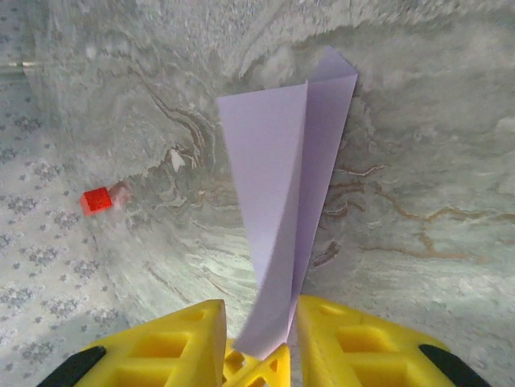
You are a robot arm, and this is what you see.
Query: What's the straight-line gap from fingertip to the paper plane seen at (278,185)? Tell me briefly.
Result: Close to 3.4 in.
